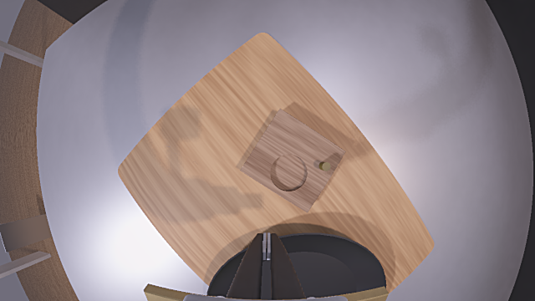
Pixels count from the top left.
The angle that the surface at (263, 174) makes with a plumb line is 90°.
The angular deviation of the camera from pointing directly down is 2°.
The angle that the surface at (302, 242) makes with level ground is 35°.
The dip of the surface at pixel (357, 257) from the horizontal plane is 36°.
